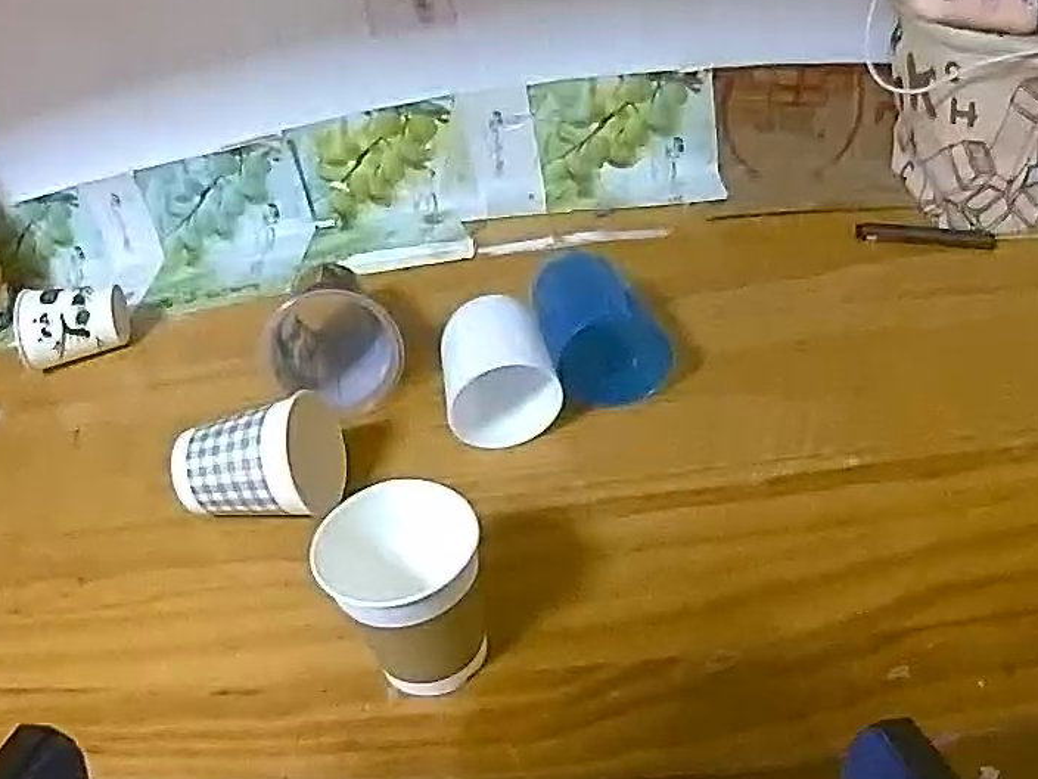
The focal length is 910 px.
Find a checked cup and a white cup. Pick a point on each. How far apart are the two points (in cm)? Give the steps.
Checked cup: pixel (258, 459), depth ≈ 48.2 cm
White cup: pixel (497, 374), depth ≈ 50.6 cm
Gap across the image ≈ 13.7 cm
Depth gap = 50.6 - 48.2 = 2.4 cm
Total distance = √(gap across the image² + depth gap²) = √(13.7² + 2.4²) = 13.9 cm
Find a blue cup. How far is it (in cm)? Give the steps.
Pixel: (605, 329)
Edge pixels: (546, 350), (652, 306)
Apparent span = √((652 - 546)² + (350 - 306)²) = 115 px
Physical span ≈ 6.8 cm
Distance = focal length · physical span / apparent span = 910 · 6.8 / 115 = 53.8 cm
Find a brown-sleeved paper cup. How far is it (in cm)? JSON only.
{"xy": [406, 592], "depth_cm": 37.0}
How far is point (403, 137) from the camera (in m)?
0.744
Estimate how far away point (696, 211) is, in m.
0.707
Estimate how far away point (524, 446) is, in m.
0.535
